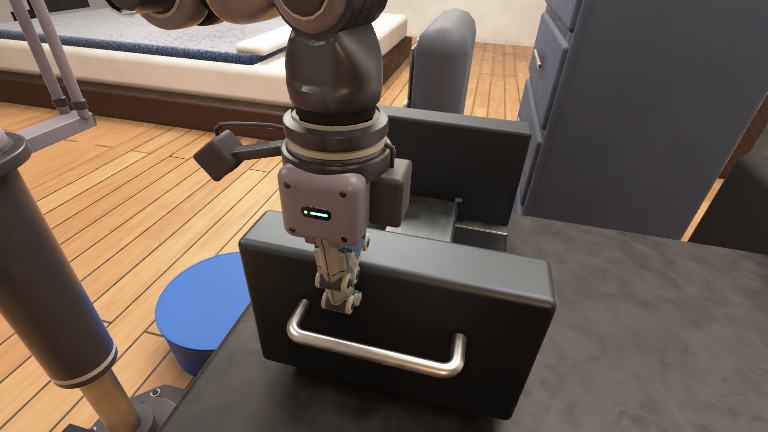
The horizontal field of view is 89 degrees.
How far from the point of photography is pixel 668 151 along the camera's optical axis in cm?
116.9

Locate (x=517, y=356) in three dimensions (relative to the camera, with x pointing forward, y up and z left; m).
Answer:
(0.343, -0.123, -0.117)

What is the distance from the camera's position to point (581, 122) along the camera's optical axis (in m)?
1.19

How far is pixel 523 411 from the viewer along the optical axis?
439 mm

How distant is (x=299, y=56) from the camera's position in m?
0.20

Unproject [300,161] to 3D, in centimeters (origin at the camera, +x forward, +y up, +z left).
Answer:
(22.7, 3.1, 4.8)

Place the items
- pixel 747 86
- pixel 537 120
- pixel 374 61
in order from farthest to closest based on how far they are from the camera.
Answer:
pixel 537 120 → pixel 747 86 → pixel 374 61

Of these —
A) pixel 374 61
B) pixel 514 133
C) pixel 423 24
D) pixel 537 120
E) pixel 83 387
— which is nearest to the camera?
pixel 374 61

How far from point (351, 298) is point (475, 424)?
0.23 m

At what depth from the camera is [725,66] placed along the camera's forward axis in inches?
40.26

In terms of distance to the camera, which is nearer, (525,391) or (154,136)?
(525,391)

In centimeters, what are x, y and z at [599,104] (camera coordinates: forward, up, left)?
(114.5, 32.5, -62.8)

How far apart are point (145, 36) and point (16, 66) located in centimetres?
108.7

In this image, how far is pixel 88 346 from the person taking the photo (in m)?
0.75

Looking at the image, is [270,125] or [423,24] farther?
[423,24]

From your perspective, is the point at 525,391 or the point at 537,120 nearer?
the point at 525,391

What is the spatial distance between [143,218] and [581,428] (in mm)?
2090

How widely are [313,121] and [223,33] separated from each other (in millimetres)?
3426

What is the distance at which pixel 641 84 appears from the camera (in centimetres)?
109.2

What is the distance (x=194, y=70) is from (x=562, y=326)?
2858 mm

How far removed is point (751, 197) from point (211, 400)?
99.4 cm

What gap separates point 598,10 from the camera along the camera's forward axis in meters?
1.02

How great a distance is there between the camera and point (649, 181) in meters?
1.23
